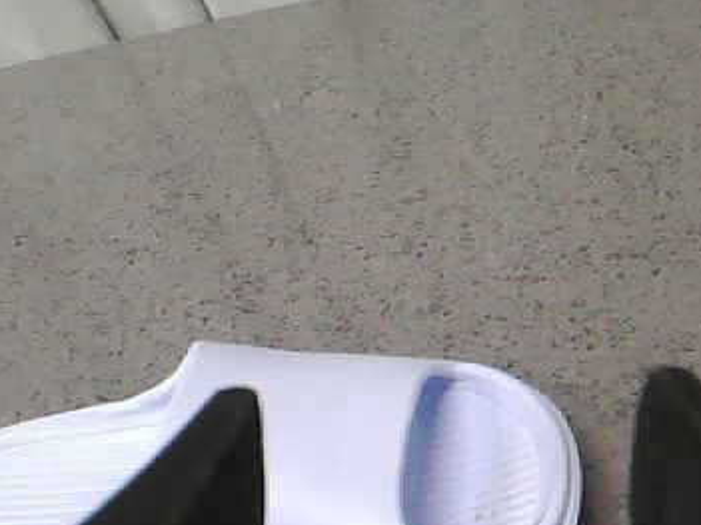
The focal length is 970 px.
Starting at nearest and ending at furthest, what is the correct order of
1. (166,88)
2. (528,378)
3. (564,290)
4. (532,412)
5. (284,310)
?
(532,412)
(528,378)
(564,290)
(284,310)
(166,88)

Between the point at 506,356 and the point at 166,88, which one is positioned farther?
the point at 166,88

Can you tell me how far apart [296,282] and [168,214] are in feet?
0.362

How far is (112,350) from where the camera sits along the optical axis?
17.53 inches

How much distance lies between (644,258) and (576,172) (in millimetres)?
68

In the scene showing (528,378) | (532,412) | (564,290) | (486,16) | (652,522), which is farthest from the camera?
(486,16)

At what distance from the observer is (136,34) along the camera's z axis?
71.3 centimetres

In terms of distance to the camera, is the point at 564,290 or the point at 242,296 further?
the point at 242,296

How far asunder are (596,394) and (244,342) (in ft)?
0.505

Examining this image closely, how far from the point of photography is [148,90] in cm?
63.6

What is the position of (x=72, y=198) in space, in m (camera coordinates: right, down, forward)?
(-0.153, -0.036, 0.561)

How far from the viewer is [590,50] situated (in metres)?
0.499

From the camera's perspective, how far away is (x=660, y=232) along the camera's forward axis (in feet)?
1.251

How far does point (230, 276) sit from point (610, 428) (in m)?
0.201

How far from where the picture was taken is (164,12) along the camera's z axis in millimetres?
694

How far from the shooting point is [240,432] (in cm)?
10.3

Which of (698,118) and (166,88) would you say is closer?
(698,118)

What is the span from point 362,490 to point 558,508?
5.5cm

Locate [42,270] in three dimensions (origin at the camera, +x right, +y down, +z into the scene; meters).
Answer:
(-0.153, 0.003, 0.513)

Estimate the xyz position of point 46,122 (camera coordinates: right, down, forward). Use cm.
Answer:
(-19.3, -9.1, 64.8)

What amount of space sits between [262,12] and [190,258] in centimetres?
26.1

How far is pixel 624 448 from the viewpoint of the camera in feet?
1.033

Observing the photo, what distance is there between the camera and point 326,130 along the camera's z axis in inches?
20.72
